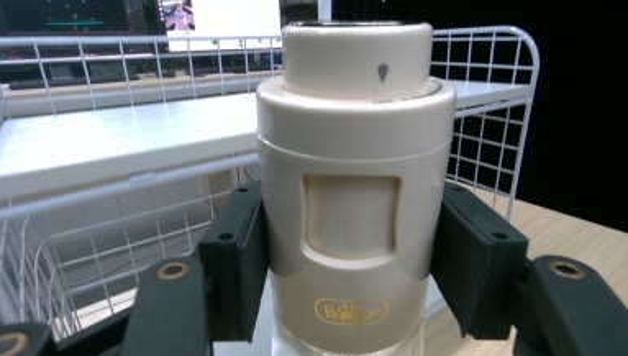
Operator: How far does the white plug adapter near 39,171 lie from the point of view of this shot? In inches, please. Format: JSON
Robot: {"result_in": null}
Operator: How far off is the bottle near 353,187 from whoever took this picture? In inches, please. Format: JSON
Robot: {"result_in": 2.6}
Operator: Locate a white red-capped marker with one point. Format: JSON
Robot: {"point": null}
